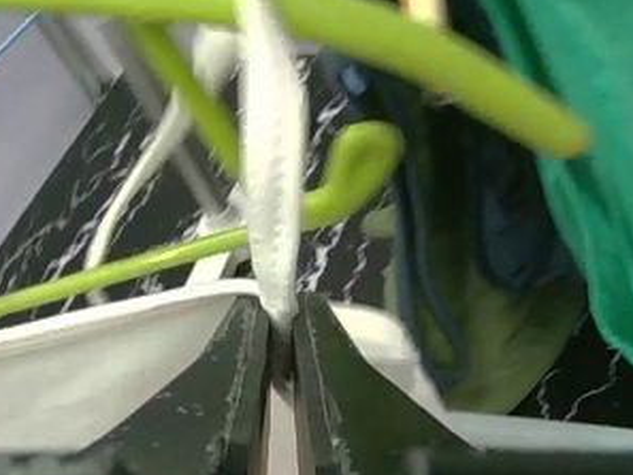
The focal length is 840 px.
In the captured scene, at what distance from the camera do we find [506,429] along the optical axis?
0.446m

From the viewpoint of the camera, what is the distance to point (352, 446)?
82 millimetres

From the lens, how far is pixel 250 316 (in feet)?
0.420

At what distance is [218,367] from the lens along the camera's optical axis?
0.106m

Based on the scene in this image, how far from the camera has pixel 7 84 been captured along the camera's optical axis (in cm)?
97.3

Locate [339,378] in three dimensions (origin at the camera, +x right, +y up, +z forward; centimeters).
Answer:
(0.3, -1.7, 10.2)

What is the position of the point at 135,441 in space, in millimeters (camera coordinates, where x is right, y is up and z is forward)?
(-18, -20, 81)

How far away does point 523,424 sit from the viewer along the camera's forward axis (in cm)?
44.5

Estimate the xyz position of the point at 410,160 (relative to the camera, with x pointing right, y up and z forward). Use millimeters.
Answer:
(48, 40, 432)

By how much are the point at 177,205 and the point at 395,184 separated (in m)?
0.431

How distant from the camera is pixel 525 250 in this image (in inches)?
19.35

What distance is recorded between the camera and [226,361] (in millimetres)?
108

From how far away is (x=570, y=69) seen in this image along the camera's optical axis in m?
0.312
